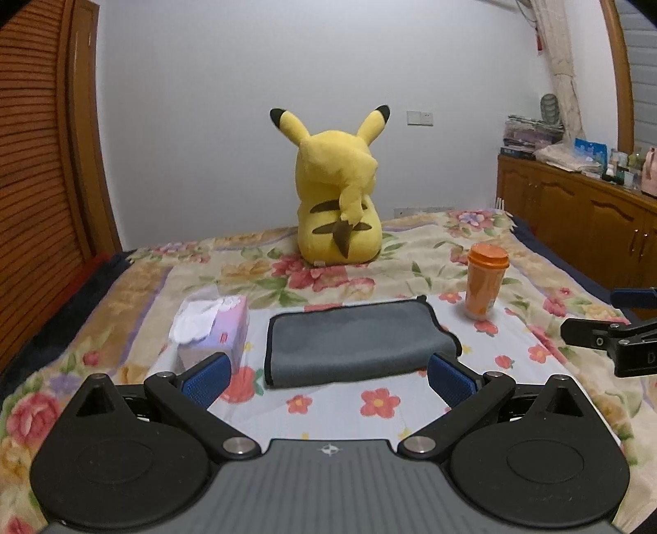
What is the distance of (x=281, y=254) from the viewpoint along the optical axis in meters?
0.91

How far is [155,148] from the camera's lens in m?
1.45

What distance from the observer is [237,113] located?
1.45 meters

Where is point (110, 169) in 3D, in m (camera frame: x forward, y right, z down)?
(1.443, -1.389, -0.727)

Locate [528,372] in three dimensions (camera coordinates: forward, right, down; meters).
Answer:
(0.400, 0.313, 0.140)

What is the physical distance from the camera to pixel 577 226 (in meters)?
1.14

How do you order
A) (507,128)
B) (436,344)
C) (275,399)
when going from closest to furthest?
(275,399), (436,344), (507,128)

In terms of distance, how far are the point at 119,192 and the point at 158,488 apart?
2081 mm

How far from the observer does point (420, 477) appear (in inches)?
1.92

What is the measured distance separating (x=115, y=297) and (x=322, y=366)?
1.928 feet

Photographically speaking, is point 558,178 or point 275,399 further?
point 558,178

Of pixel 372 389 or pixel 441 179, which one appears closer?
pixel 372 389

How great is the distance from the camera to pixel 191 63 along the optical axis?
4.104 feet

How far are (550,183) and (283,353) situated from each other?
164.4cm

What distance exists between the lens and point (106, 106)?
1245 mm

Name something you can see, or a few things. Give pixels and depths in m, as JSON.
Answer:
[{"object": "pink tissue box", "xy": [214, 328], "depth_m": 0.449}, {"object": "yellow plush toy", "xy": [338, 197], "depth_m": 0.756}, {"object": "towel", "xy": [354, 341], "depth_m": 0.490}, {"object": "pale flowered cloth", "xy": [340, 406], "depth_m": 0.386}, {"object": "floral bedspread", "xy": [431, 242], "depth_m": 0.927}, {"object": "wooden cabinet", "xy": [575, 209], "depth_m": 1.138}]

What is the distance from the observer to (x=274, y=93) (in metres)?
1.43

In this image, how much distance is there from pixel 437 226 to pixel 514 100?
144.1 cm
